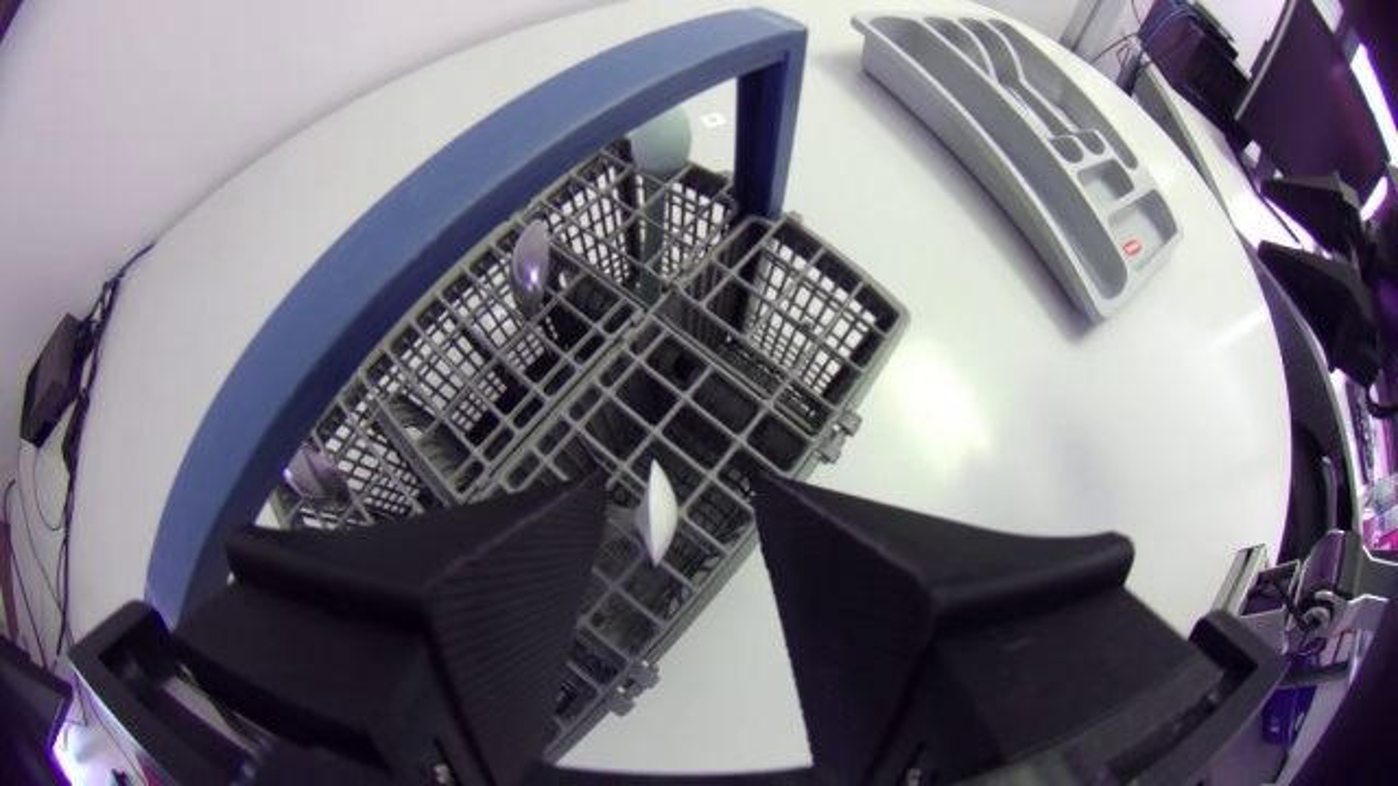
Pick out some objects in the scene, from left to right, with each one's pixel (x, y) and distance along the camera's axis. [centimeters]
silver spoon: [309, 472], 13.2 cm
silver spoon: [529, 256], 15.8 cm

